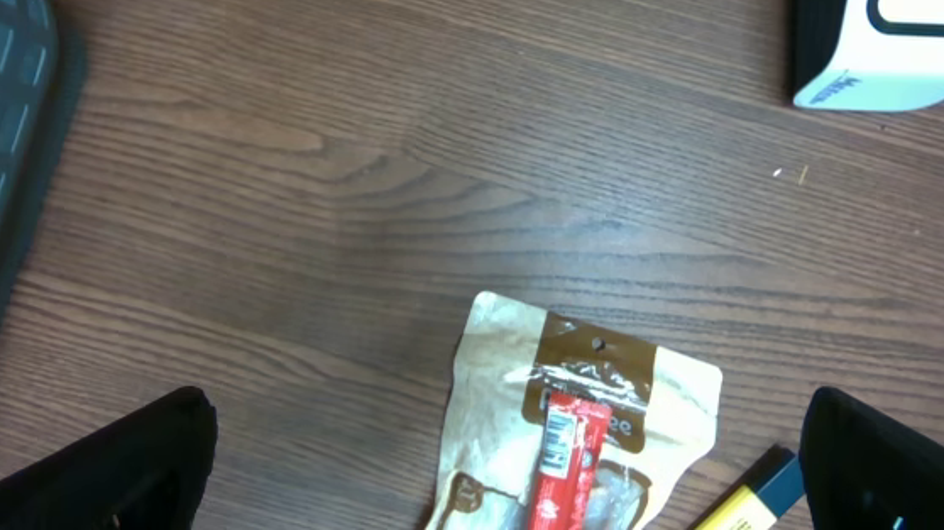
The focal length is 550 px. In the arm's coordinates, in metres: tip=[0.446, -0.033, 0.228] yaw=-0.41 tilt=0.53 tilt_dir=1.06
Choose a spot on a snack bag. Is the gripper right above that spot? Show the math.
Snack bag: pixel (533, 353)
Going straight down, the gripper lands at: (476, 311)
Gap right in the picture: about 0.033 m
Gap up in the picture: about -0.023 m
Picture right, in the arm's axes = (cos(yaw), sin(yaw)) = (cos(-0.41), sin(-0.41)) = (0.917, -0.399)
Picture up, in the arm's axes = (-sin(yaw), cos(yaw)) = (0.399, 0.917)
Move = gap right * picture right + gap up * picture up = 0.033 * (0.917, -0.399) + (-0.023) * (0.399, 0.917) = (0.021, -0.034) m
New position = tip + move = (0.446, -0.033) + (0.021, -0.034) = (0.467, -0.067) m
Length of the move = sqrt(0.021^2 + (-0.034)^2) = 0.040 m
Lined up (within 0.02 m)? 0.040 >= 0.02, so no
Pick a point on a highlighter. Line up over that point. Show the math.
Highlighter: pixel (762, 498)
Going straight down, the gripper lands at: (476, 311)
Gap right in the picture: about 0.165 m
Gap up in the picture: about -0.105 m
Picture right, in the arm's axes = (cos(yaw), sin(yaw)) = (cos(-0.41), sin(-0.41)) = (0.917, -0.399)
Picture up, in the arm's axes = (-sin(yaw), cos(yaw)) = (0.399, 0.917)
Move = gap right * picture right + gap up * picture up = 0.165 * (0.917, -0.399) + (-0.105) * (0.399, 0.917) = (0.109, -0.162) m
New position = tip + move = (0.446, -0.033) + (0.109, -0.162) = (0.555, -0.195) m
Length of the move = sqrt(0.109^2 + (-0.162)^2) = 0.195 m
Lined up before moving (within 0.02 m)? 0.195 >= 0.02, so no
